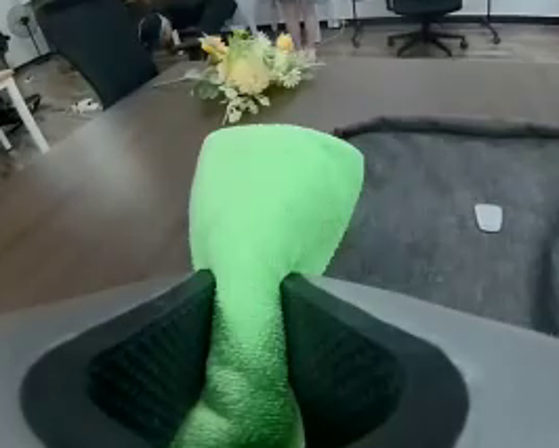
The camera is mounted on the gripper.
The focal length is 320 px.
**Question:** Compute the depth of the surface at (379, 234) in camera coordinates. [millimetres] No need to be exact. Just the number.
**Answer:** 223

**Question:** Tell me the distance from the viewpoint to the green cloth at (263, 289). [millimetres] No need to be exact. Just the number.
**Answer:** 103

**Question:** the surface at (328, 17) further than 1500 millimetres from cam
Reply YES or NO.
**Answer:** YES

